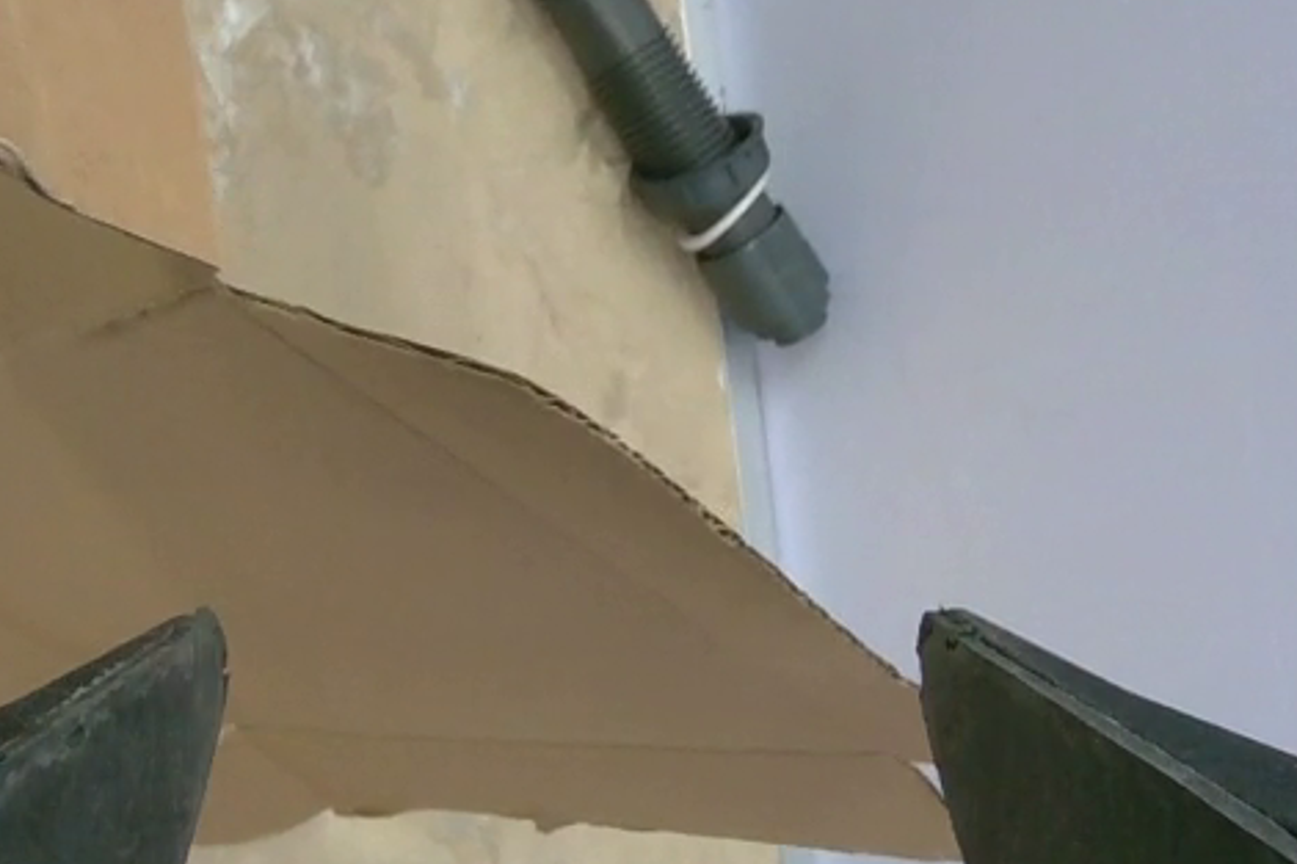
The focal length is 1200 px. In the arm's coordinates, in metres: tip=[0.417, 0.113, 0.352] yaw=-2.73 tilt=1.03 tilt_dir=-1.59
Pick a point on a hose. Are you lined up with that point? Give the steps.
Hose: pixel (699, 150)
Where the gripper would land if it went straight down: (30, 512)
Offset right in the picture ≈ 0.275 m
Offset up in the picture ≈ 0.166 m
Picture right, in the arm's axes = (cos(yaw), sin(yaw)) = (cos(-2.73), sin(-2.73)) = (-0.916, -0.400)
Picture up, in the arm's axes = (-sin(yaw), cos(yaw)) = (0.400, -0.916)
Move = offset right × picture right + offset up × picture up = 0.275 × (-0.916, -0.400) + 0.166 × (0.400, -0.916) = (-0.185, -0.262) m
Goal = tip + move = (0.417, 0.113) + (-0.185, -0.262) = (0.232, -0.149) m
Distance to move = √((-0.185)² + (-0.262)²) = 0.321 m
Lined up (within 0.02 m)? 0.321 ≥ 0.02, so no
